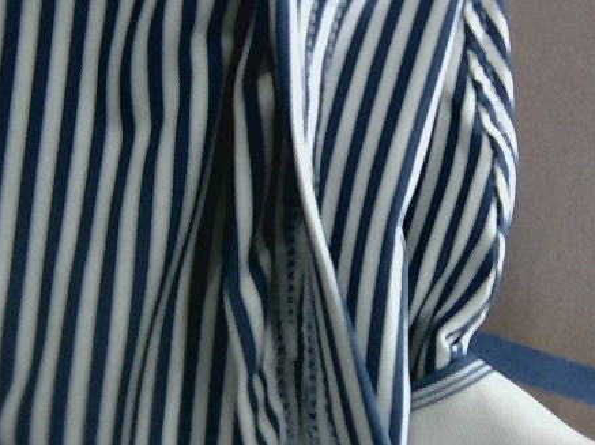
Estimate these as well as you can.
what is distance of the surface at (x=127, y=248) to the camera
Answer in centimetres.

13.0 cm

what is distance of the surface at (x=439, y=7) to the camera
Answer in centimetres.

13.2 cm

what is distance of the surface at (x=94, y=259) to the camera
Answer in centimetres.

13.0 cm

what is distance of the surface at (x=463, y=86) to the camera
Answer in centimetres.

14.4 cm

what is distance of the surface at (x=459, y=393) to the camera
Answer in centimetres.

13.9 cm

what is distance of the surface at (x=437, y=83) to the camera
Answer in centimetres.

13.3 cm

